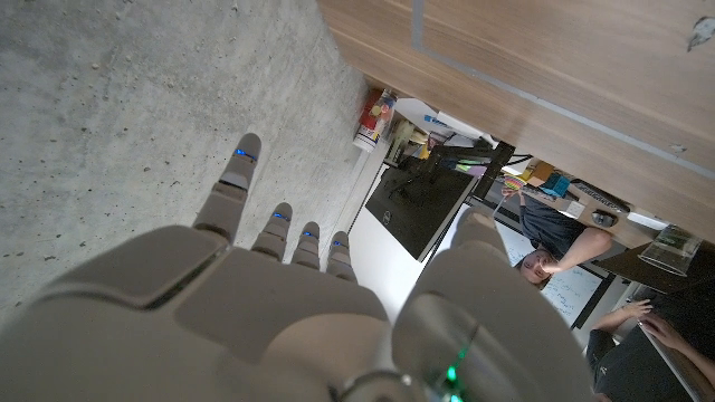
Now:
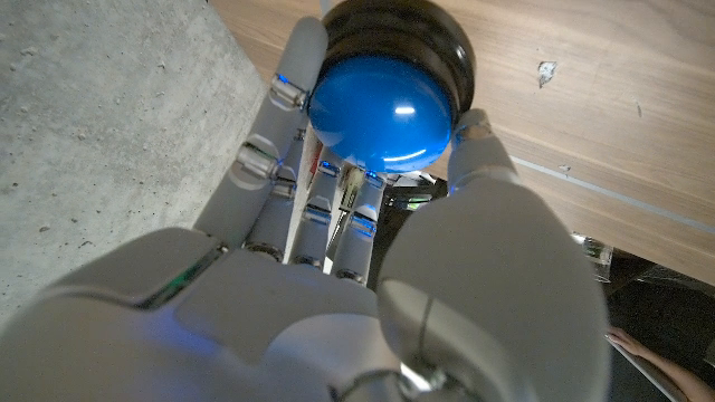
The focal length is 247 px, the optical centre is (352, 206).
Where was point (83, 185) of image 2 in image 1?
[172, 131]
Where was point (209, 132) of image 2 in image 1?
[272, 79]
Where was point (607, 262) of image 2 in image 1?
[689, 255]
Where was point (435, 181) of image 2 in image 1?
[496, 144]
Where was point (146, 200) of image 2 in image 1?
[220, 146]
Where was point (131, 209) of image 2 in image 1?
[208, 154]
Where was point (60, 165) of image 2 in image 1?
[156, 113]
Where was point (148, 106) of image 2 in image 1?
[222, 53]
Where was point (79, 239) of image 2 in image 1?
[171, 179]
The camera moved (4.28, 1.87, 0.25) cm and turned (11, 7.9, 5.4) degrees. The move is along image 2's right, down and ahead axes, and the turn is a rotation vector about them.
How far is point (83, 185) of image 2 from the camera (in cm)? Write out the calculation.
Match in image 1: (172, 131)
Lens distortion: small
Corrected for the turn = (172, 131) rotated by (-11, -7.9, -5.4) degrees = (117, 195)
Parallax in x = 117 - 83 = 34 px
Pixels from centre = 117 - 352 = -235 px
Depth = (focal length × move right - pixels from centre × move ahead) / parallax = (247 × 4.28 - (-235) × 0.25) / 34 = (1057.16 - (-58.75)) / 34 = 1115.91 / 34 = 32.8 cm
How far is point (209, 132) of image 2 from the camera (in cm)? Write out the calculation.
Match in image 1: (272, 79)
Lens distortion: small, but non-square pixels can throw off triangulation
Depth ≈ 50.7 cm
